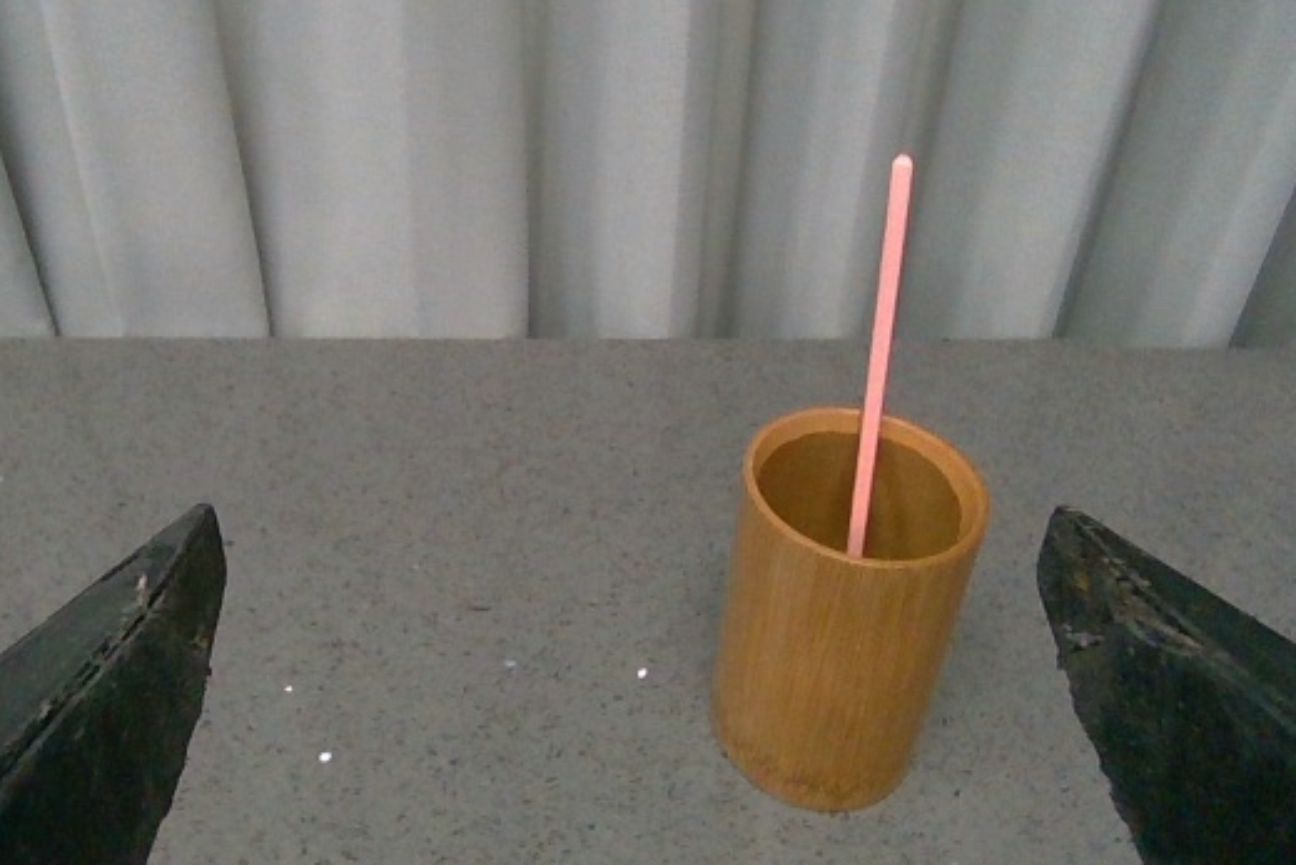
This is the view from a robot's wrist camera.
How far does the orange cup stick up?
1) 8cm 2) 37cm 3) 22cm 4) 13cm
4) 13cm
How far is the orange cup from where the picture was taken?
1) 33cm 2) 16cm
1) 33cm
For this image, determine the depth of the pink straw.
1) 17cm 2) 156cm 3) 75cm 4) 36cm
4) 36cm
